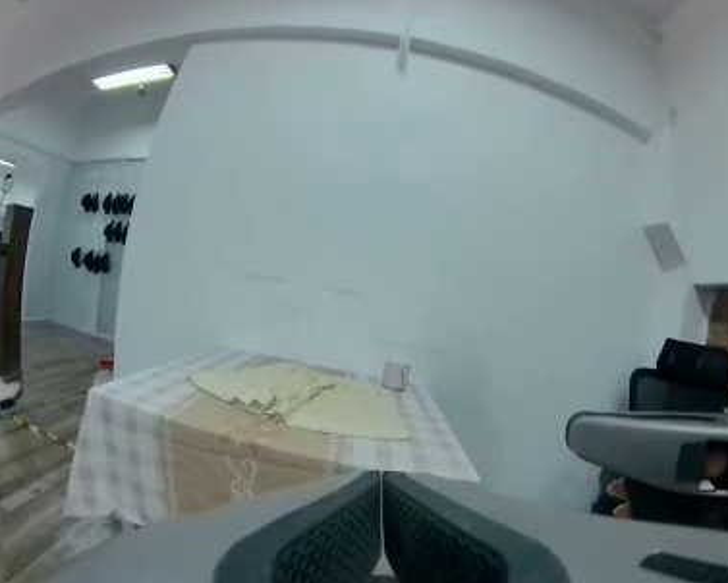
depth of the spot at pixel 615,333
No need to be exact. Answer in a sentence. The range from the camera to the spot at pixel 615,333 is 101 centimetres.
Camera-to-pants located at 302,398 range? No need to be exact. Answer in a sentence. As far as I can tell, the pants located at 302,398 are 66 centimetres from the camera.
please estimate depth for the spot at pixel 354,437
No need to be exact. Answer in a sentence. The spot at pixel 354,437 is at a depth of 53 centimetres.
